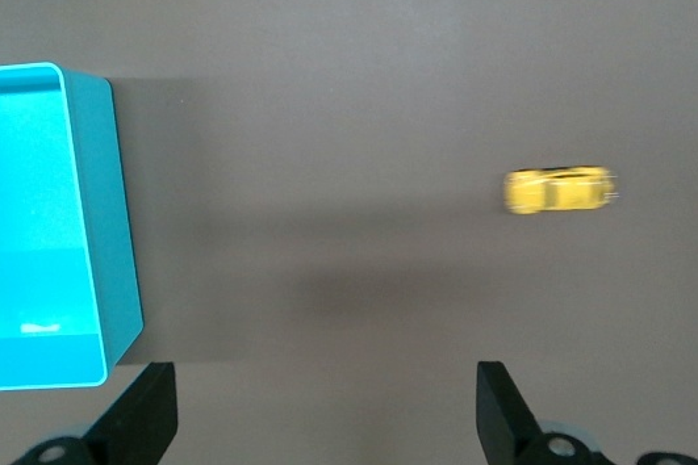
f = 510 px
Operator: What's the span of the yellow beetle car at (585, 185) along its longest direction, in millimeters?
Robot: It's about 119 millimeters long.
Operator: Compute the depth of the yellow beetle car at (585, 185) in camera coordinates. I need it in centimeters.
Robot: Somewhere near 53.9 centimeters.
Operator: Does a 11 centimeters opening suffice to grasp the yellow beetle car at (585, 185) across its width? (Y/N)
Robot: Y.
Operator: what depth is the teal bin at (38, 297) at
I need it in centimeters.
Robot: Estimated at 60.5 centimeters.
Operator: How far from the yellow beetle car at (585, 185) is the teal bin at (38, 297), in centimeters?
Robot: roughly 64.2 centimeters
